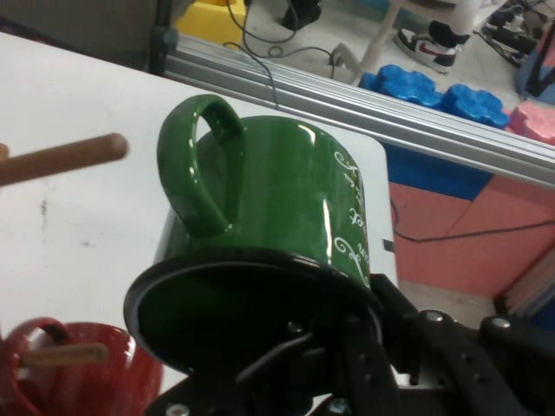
i need the depth for pixel 517,78

Looks like 2.83 meters.

pixel 512,126 further than 0.5 meters from cam

yes

Is the red mug seen at 79,373 nearer than 0.13 meters to the camera or not?

no

Could you estimate how far pixel 450,109 is from the camera?

Looks like 1.10 meters.

Compute the norm of the vector from pixel 497,43 to the red mug seen at 79,373.

It's about 3.22 meters.

Camera-to-pixel 316,25 range?

About 2.56 meters.

Give me the depth of pixel 95,271.

Close to 0.50 meters.

Estimate the camera's range to pixel 497,43.

Approximately 3.02 meters.

